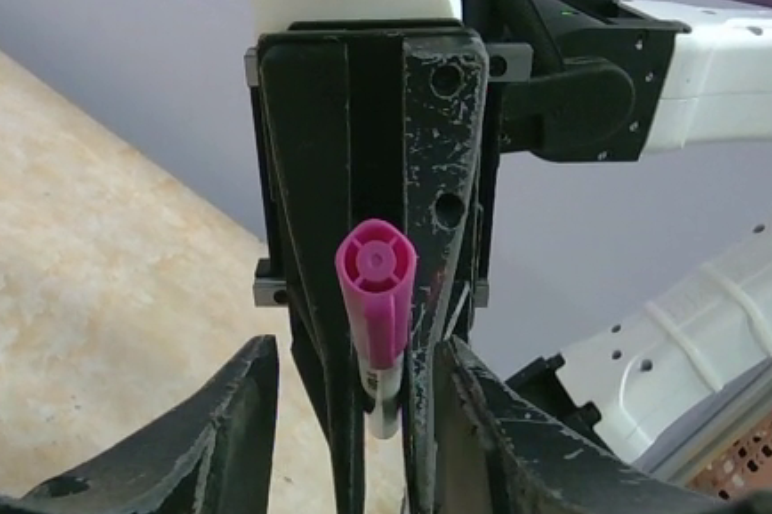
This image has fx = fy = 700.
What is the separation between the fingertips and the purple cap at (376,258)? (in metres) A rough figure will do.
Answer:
0.05 metres
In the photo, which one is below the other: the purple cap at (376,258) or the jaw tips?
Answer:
the jaw tips
